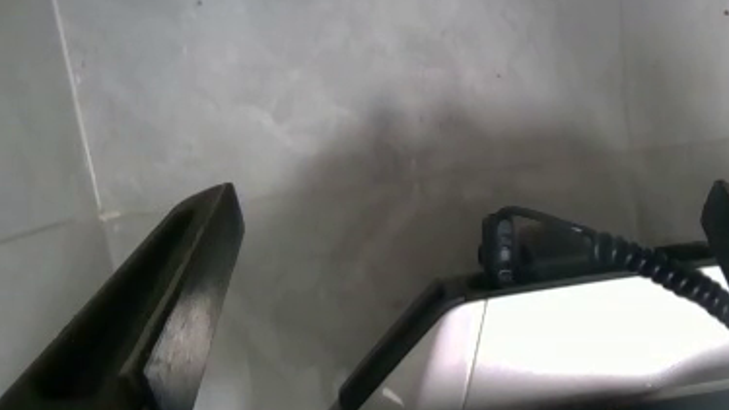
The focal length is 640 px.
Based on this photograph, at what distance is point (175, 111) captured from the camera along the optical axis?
0.642 meters

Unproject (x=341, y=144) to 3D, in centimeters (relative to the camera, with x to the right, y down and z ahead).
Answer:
(-2.1, -6.0, 64.4)

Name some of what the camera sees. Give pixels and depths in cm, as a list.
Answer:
- pale floor tiles (391, 90): 63.1 cm

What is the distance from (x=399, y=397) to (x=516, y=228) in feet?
0.488

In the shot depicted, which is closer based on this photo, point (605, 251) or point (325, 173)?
point (605, 251)

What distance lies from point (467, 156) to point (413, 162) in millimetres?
56

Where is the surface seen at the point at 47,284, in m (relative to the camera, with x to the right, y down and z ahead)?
(-0.274, 0.070, 0.579)

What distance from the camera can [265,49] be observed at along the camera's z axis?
630mm

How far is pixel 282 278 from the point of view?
67.5 cm

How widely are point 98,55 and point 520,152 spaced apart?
0.420 meters

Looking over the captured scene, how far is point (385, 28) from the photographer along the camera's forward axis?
623 mm

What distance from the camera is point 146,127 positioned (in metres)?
0.646

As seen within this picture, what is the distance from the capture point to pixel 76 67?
639 millimetres

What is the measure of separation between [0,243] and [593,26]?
0.557m

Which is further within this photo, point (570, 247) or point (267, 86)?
point (267, 86)

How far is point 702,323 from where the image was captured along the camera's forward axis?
0.439 metres

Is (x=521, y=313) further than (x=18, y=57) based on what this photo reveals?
No

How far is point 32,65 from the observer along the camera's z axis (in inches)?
23.12
